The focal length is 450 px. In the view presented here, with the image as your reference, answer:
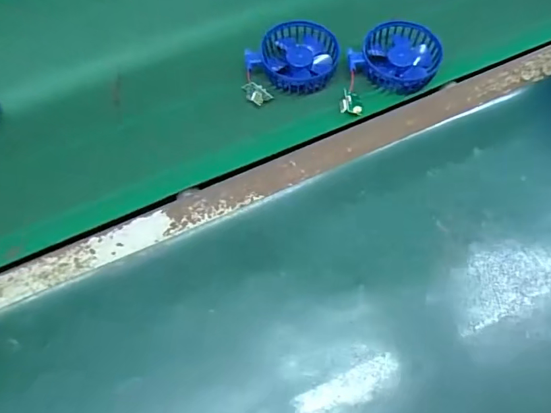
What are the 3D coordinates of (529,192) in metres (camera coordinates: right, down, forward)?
(0.263, -0.014, 0.448)

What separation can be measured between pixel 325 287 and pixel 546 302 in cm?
20.3

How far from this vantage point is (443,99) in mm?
500

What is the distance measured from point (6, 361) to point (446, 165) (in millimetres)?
446

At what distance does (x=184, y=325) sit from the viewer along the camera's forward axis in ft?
1.267

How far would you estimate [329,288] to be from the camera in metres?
0.408

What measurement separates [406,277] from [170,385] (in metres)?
0.228

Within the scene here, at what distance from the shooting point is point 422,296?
40.3 centimetres

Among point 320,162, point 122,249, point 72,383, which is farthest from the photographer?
point 320,162

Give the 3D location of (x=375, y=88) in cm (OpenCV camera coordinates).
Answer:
(11.6, -13.6, 51.2)

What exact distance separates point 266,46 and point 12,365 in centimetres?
40.6

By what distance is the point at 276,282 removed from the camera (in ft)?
1.323

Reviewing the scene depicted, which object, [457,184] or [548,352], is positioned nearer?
[548,352]

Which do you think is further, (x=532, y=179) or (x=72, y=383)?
(x=532, y=179)

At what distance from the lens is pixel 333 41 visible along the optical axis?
20.49 inches

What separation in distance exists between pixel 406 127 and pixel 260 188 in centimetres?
17.8

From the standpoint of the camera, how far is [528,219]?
1.419 feet

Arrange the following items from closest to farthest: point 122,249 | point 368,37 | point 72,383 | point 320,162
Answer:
1. point 72,383
2. point 122,249
3. point 320,162
4. point 368,37

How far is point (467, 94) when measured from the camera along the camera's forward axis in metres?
0.497

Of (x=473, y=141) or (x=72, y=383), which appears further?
(x=473, y=141)

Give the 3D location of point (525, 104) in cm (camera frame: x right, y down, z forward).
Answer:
(28.5, -11.6, 49.5)

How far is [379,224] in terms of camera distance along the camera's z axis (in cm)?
43.2

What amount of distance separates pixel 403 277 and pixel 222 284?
0.548 feet
